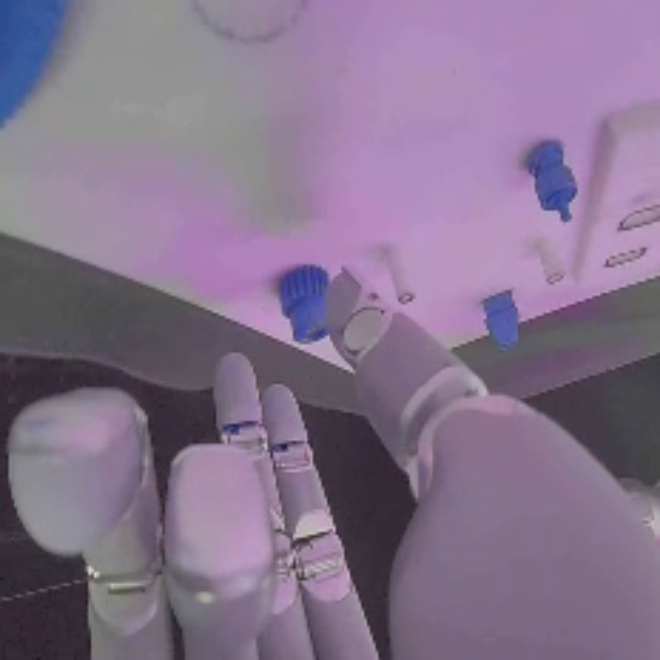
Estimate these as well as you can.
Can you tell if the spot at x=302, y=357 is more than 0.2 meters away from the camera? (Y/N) Y.
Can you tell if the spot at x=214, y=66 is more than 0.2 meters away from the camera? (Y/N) N.
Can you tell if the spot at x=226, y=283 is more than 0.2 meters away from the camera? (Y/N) N.
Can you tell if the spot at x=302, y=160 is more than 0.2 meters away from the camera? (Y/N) N.
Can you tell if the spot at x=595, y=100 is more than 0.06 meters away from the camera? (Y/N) Y.
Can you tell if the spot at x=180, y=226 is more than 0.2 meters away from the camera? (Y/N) N.
